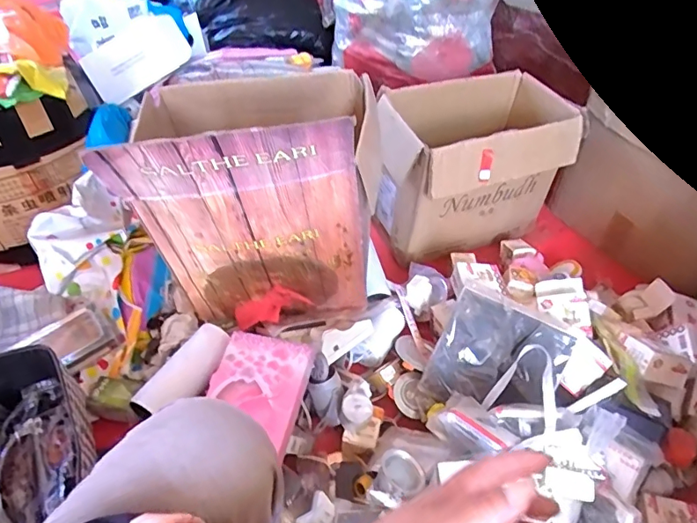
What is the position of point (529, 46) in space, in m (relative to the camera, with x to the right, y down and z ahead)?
(0.521, -0.620, 1.459)

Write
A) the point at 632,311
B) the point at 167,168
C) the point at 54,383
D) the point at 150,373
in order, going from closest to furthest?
the point at 167,168
the point at 54,383
the point at 150,373
the point at 632,311

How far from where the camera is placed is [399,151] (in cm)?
102.8

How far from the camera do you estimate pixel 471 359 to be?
0.83m

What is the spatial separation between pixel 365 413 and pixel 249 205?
376 millimetres

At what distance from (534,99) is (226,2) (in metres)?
0.89

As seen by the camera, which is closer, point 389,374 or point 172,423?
point 172,423

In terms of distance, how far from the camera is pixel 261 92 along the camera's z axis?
76.9 cm

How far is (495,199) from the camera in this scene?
1.07m

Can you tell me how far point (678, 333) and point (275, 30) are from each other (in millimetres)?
1264

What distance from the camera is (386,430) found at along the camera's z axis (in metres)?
0.85

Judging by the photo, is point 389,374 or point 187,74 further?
point 187,74

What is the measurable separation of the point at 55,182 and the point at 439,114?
2.683 feet

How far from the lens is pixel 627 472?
0.71 metres

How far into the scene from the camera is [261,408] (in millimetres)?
775

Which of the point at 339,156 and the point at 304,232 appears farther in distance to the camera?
the point at 304,232

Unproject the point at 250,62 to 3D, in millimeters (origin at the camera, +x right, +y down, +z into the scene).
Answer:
(-213, -433, 1098)

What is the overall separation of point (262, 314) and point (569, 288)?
21.69 inches

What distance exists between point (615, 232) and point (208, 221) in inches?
36.61

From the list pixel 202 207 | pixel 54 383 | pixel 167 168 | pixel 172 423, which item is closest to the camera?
pixel 172 423

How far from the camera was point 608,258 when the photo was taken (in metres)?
1.20

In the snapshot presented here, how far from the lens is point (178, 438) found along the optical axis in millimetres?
352

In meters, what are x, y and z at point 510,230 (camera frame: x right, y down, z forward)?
(0.384, -0.074, 1.195)
